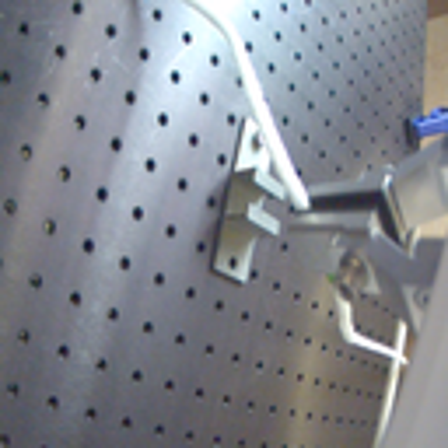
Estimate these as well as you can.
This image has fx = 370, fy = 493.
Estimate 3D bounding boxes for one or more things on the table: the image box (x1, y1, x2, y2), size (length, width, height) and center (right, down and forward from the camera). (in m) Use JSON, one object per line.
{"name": "metal bracket", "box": [214, 119, 284, 284], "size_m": [0.085, 0.030, 0.028], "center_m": [0.020, -0.012, 0.253]}

